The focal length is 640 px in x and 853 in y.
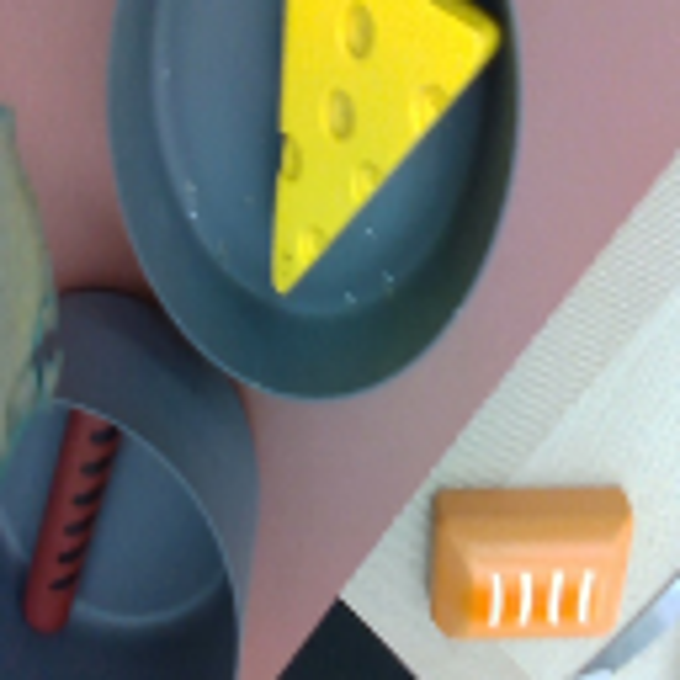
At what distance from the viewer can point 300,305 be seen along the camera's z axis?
231mm

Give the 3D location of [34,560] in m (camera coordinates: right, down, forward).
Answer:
(-0.124, 0.065, 0.266)

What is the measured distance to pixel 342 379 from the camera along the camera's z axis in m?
0.21

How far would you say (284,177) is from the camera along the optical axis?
0.21 metres

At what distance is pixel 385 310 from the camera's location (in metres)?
0.23

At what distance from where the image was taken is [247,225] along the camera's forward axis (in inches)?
9.08

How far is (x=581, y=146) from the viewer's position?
22.3 centimetres

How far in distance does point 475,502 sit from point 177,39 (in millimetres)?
194

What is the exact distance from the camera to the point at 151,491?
26.6 cm

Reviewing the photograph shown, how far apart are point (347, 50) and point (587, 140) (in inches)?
3.49

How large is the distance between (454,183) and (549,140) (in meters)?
0.04

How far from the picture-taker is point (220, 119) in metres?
0.22

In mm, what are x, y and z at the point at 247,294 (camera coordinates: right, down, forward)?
(-33, -14, 231)

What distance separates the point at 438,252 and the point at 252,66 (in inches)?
3.06

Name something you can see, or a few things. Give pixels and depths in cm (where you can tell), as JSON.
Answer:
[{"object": "shallow grey saucepan", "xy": [188, 241], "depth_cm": 22.3}, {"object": "deeper grey pot", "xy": [225, 507]}, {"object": "brown sausage", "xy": [66, 517]}, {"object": "yellow cheese wedge", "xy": [358, 119], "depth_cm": 19.5}]
